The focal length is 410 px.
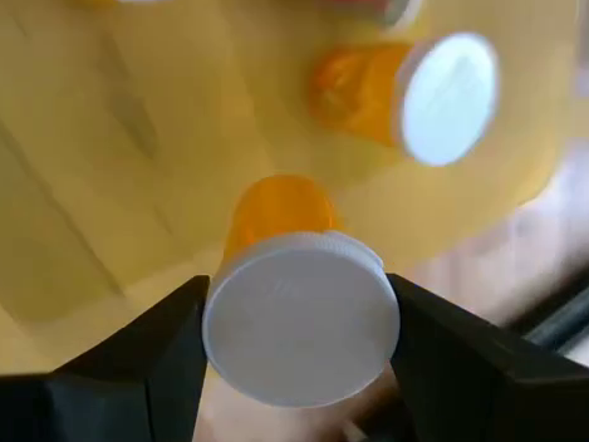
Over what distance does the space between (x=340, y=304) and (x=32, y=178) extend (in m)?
0.122

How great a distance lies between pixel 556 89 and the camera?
0.257 meters

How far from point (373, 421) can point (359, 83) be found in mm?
240

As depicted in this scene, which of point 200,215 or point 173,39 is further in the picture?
point 200,215

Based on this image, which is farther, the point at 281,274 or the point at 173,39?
the point at 173,39

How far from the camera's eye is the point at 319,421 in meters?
0.265

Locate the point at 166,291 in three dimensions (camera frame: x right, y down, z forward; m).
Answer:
(-0.058, 0.032, 0.180)

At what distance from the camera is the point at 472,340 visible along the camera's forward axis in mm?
70

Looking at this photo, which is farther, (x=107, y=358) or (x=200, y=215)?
(x=200, y=215)

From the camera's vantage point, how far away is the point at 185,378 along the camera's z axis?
0.078 metres

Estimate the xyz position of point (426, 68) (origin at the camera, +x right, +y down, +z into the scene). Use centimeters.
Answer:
(4.1, -4.8, 13.1)

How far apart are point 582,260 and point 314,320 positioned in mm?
345

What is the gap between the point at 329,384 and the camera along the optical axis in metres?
0.093

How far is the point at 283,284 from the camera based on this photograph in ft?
0.276

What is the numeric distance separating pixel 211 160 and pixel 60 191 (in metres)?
0.059

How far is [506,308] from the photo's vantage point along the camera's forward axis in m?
0.319

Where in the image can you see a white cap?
[300, 315]

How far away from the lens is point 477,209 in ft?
0.854
